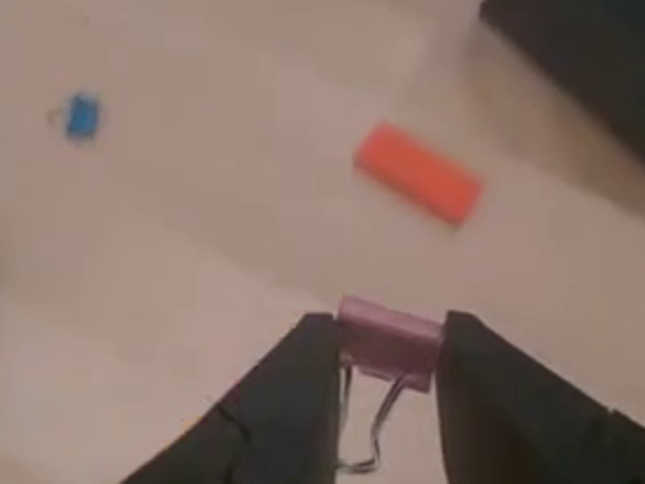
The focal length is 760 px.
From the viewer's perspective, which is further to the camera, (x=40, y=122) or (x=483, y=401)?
(x=40, y=122)

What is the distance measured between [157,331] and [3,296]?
56 millimetres

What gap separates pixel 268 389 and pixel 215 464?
0.054ft

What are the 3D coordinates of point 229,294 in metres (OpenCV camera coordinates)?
(-0.034, 0.019, 0.276)

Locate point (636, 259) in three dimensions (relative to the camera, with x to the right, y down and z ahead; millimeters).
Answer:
(124, 7, 301)

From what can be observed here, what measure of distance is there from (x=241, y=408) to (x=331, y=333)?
0.026 m

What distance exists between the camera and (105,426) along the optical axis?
0.252 meters

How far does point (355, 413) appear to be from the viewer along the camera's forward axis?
26.3cm

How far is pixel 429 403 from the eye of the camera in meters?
0.268

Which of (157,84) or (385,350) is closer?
(385,350)

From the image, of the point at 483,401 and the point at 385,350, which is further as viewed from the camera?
the point at 385,350

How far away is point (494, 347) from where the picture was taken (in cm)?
9.6

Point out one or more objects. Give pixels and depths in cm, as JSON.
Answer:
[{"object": "small pink binder clip", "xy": [387, 343], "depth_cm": 10.4}, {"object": "red eraser", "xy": [417, 171], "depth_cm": 30.4}]

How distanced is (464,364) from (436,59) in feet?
0.850

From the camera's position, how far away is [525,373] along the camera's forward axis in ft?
0.283

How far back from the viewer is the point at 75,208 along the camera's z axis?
0.926 feet

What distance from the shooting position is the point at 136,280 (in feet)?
0.898

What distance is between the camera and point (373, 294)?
0.282m
